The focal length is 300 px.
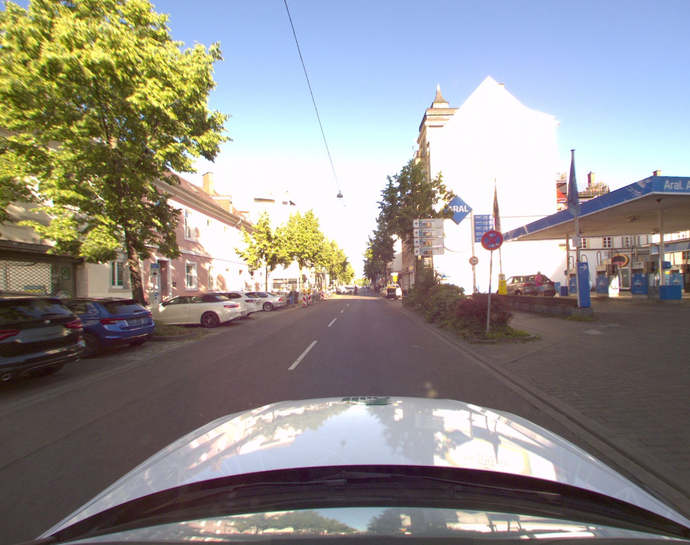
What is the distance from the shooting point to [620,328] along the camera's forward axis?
7668 millimetres

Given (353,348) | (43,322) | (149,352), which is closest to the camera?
(43,322)

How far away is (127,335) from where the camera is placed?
26.0ft

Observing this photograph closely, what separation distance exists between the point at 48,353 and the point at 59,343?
22 centimetres

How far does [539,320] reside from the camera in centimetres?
1012

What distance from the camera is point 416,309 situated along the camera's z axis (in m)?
15.8

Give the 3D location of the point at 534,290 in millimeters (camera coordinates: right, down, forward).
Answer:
(9928, 945, 15021)

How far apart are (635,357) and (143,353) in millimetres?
10921

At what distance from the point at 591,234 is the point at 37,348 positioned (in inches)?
984

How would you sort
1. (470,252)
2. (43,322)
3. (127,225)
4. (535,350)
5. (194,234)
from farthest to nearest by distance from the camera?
(470,252) > (194,234) > (127,225) > (535,350) > (43,322)

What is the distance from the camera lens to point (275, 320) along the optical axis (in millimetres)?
15058

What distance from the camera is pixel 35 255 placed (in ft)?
39.3

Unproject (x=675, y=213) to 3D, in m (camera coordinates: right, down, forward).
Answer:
(14.93, -2.66, 12.73)

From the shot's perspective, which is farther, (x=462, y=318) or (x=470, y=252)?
(x=470, y=252)

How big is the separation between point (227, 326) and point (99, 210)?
6.26 meters

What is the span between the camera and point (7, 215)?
26.2ft

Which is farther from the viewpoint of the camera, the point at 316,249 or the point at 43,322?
the point at 316,249

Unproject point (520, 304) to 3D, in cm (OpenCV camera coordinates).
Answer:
(817, 149, 1338)

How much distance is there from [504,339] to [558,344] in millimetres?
1128

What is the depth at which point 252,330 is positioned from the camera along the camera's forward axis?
11658 millimetres

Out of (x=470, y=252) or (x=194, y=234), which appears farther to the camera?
(x=470, y=252)

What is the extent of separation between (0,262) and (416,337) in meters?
15.2

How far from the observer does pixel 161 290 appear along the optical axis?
64.9ft
